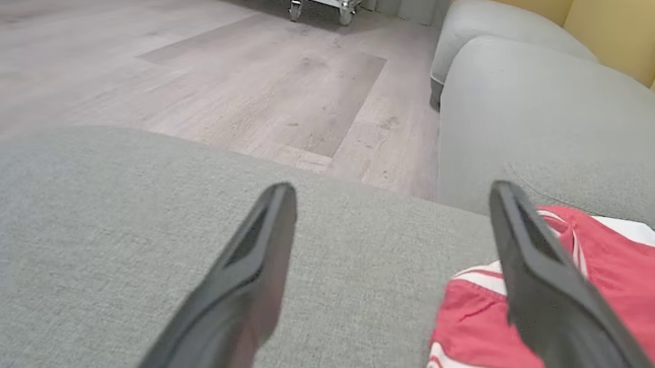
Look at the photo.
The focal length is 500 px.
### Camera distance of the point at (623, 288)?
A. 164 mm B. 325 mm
B

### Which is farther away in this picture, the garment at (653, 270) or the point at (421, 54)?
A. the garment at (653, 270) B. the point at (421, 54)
B

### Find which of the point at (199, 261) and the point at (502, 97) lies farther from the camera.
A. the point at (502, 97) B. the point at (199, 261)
A

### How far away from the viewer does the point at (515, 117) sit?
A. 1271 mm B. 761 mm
B

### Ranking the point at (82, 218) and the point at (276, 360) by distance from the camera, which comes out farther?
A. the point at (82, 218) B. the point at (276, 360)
A

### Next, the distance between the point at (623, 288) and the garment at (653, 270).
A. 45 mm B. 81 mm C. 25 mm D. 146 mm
A

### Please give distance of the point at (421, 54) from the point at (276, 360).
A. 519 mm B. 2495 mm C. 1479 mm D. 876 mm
B

